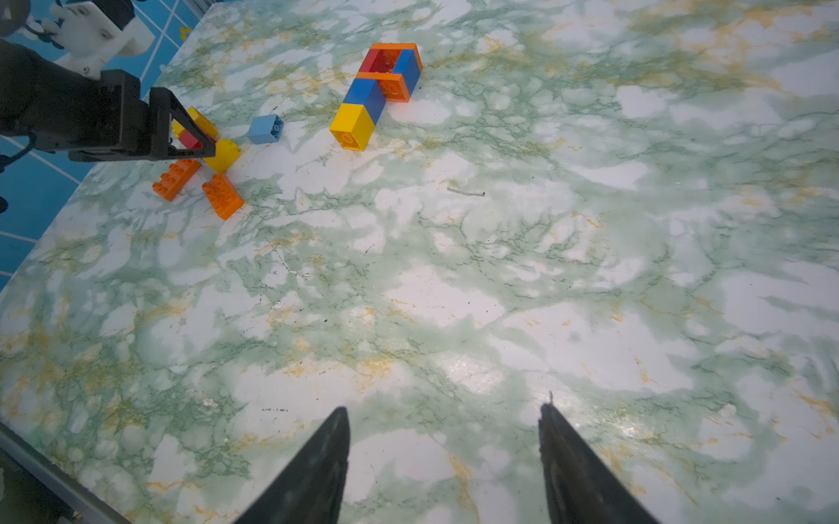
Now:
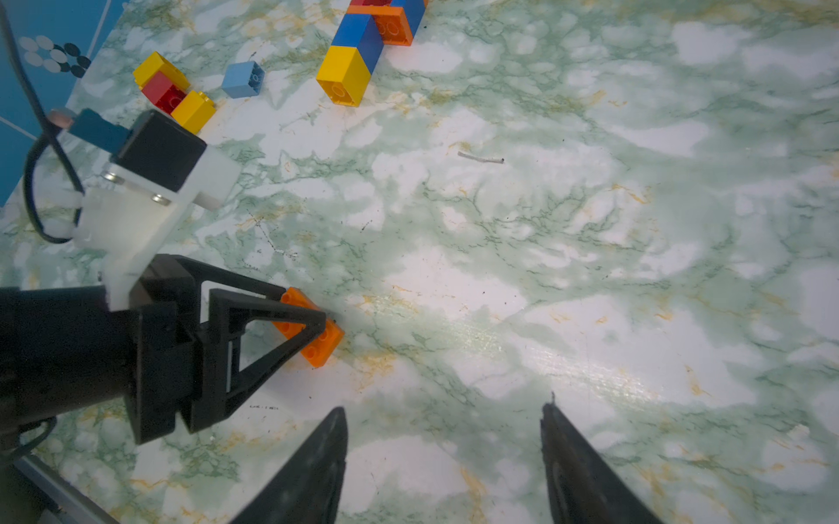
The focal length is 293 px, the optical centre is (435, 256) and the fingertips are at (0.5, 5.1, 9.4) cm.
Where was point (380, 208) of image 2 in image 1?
[381, 234]
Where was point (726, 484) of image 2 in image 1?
[671, 458]
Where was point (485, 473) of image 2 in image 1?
[470, 458]
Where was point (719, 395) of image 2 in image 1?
[664, 382]
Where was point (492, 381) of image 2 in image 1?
[476, 378]
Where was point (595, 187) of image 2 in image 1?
[559, 215]
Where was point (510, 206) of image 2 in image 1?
[490, 231]
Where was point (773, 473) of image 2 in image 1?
[709, 445]
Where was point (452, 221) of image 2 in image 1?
[442, 244]
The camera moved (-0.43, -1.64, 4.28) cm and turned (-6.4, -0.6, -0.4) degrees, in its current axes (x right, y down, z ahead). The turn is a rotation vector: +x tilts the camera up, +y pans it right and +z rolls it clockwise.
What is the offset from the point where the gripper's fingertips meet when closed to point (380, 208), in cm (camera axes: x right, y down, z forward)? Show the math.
In image 1: (381, 234)
Lens distortion: small
With the camera's turn undone = (381, 234) rotated by (6.4, 0.6, 0.4) degrees = (384, 200)
Shift in y = 200 - 208 = -8 px, too small to triangulate
Depth ≈ 26.5 cm
Right of the camera ≈ -5.0 cm
Down from the camera ≈ -4.1 cm
Offset = (right, down, depth) - fingertips = (-5.0, -4.1, 26.5) - (0.5, 5.1, 9.4) = (-5.5, -9.2, 17.1) cm
Between the fingers? no
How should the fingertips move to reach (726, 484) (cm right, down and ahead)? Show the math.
In image 1: (671, 458)
Lens distortion: small
With the camera's turn undone = (671, 458) rotated by (6.4, 0.6, 0.4) degrees = (659, 416)
Shift in y = 416 - 484 = -68 px
Pixels from centre = 416 - 256 = 160 px
Depth = (focal length · move down - pixels from centre · move ahead) / shift = (293 · (-1.64) - 160 · 4.28) / (-68) = (-480.52 - 684.8) / (-68) = -1165.32 / (-68) = 17.1 cm
Right of the camera ≈ 17.0 cm
Down from the camera ≈ 12.5 cm
Offset = (right, down, depth) - fingertips = (17.0, 12.5, 17.1) - (0.5, 5.1, 9.4) = (16.5, 7.4, 7.7) cm
Between the fingers? no
